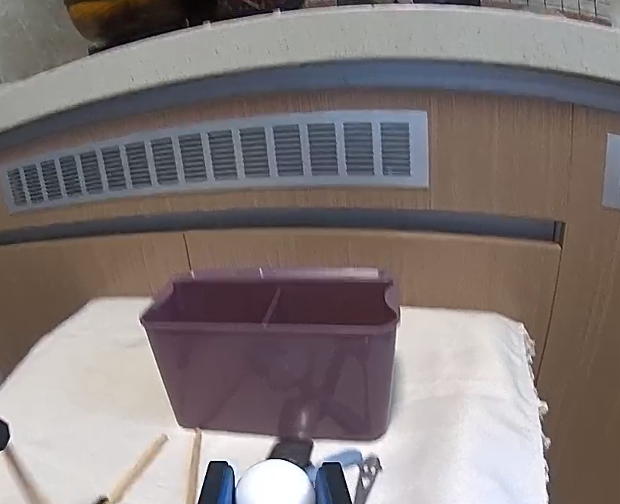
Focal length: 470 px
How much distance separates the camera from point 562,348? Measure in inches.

19.6 in

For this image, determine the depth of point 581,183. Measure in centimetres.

43.0 cm

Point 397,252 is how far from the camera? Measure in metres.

0.509 m

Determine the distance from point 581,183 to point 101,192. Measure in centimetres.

56.6 cm

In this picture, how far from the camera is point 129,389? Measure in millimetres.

416 mm

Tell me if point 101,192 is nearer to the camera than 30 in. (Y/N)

Y

